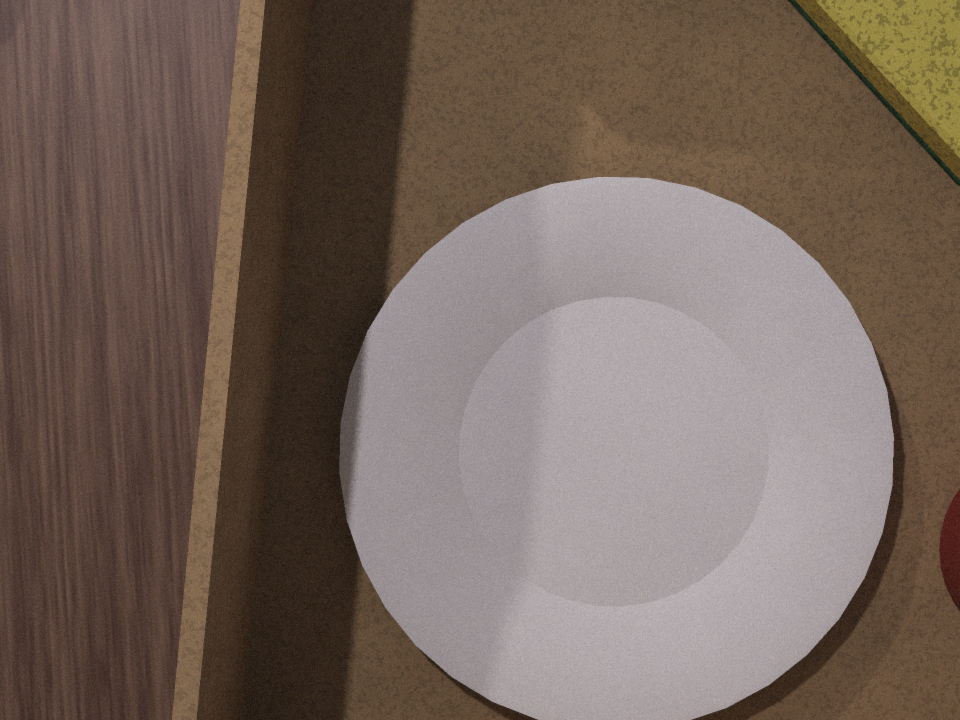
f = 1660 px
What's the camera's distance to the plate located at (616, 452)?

Approx. 23.7in

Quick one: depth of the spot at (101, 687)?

Approx. 24.1in

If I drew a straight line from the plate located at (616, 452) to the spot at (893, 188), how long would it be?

Approx. 5.5in

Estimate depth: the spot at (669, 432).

Approx. 23.7in

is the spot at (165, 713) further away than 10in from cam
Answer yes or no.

Yes

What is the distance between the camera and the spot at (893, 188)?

Approx. 23.8in

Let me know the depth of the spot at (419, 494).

Approx. 23.5in

